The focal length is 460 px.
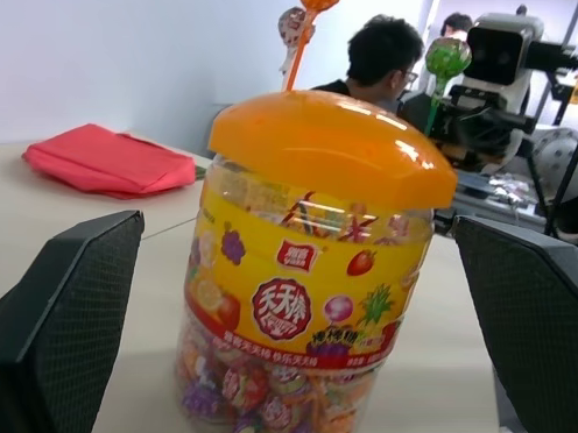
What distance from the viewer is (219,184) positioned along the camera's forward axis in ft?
0.737

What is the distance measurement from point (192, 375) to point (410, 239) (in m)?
0.141

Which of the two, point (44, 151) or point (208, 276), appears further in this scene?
point (44, 151)

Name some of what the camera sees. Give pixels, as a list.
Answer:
- person (386, 50)

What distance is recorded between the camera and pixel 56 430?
2.42 inches

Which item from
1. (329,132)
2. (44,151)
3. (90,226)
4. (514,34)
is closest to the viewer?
(90,226)

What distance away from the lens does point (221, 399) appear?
250mm

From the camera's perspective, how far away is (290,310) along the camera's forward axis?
213 millimetres

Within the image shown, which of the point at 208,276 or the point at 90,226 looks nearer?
the point at 90,226

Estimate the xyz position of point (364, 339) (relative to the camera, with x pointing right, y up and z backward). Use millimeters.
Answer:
(36, -59, -226)

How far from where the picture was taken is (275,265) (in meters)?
0.209

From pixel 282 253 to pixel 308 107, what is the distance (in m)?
0.069

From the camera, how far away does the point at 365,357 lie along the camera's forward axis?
9.19 inches

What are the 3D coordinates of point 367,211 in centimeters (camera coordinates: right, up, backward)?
(3.4, 0.2, -20.4)

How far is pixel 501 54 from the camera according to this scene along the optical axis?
33.3 centimetres

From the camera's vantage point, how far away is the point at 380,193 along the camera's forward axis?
201 millimetres

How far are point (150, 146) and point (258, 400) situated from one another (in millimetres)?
577

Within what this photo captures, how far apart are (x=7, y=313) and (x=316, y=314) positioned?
16.5 centimetres
